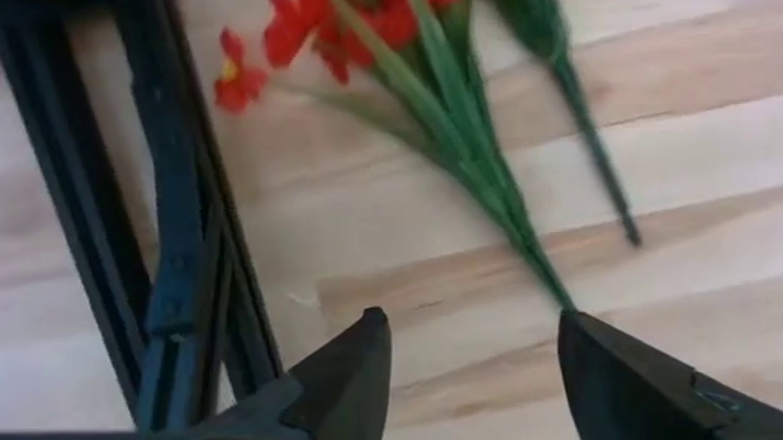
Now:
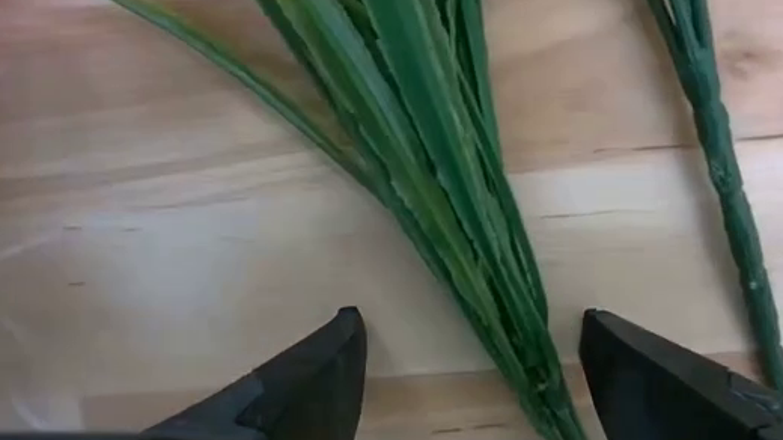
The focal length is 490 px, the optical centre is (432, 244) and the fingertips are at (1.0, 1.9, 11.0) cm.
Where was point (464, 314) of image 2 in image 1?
[490, 217]
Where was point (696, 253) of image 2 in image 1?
[587, 177]
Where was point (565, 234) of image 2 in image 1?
[531, 175]
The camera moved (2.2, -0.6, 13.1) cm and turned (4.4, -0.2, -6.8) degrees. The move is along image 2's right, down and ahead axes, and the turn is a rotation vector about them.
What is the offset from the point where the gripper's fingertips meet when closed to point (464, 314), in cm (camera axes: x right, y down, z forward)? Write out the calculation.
Same point in image 1: (490, 217)
Lens distortion: small
Corrected for the turn = (490, 217) rotated by (-4.4, 0.2, 6.8) degrees = (492, 262)
Shift in y = 262 − 314 = -52 px
Pixels from centre = 262 − 244 = 18 px
Depth = (focal length × move down − pixels from centre × move ahead) ÷ shift = (490 × (-0.6) − 18 × 13.1) ÷ (-52) = (-294 − 235.8) ÷ (-52) = -529.8 ÷ (-52) = 10.2 cm
Right of the camera = (x − centre x) × depth ÷ focal length = (464 − 432) × 10.2 ÷ 490 = 0.7 cm
Down from the camera = (y − centre y) × depth ÷ focal length = (314 − 244) × 10.2 ÷ 490 = 1.5 cm
Offset = (right, down, depth) − fingertips = (0.7, 1.5, 10.2) − (1.0, 1.9, 11.0) = (-0.3, -0.4, -0.8) cm
Between the fingers? yes
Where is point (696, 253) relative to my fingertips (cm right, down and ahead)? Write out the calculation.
Same point in image 1: (587, 177)
Lens distortion: small
Corrected for the turn = (587, 177) rotated by (-4.4, 0.2, 6.8) degrees = (593, 234)
Shift in x = 593 − 696 = -103 px
Pixels from centre = 593 − 432 = 161 px
Depth = (focal length × move right − pixels from centre × move ahead) ÷ shift = (490 × 2.2 − 161 × 13.1) ÷ (-103) = (1078 − 2109.1) ÷ (-103) = -1031.1 ÷ (-103) = 10.0 cm
Right of the camera = (x − centre x) × depth ÷ focal length = (696 − 432) × 10.0 ÷ 490 = 5.4 cm
Down from the camera = (y − centre y) × depth ÷ focal length = (253 − 244) × 10.0 ÷ 490 = 0.2 cm
Offset = (right, down, depth) − fingertips = (5.4, 0.2, 10.0) − (1.0, 1.9, 11.0) = (4.4, -1.7, -1.0) cm
Between the fingers? no
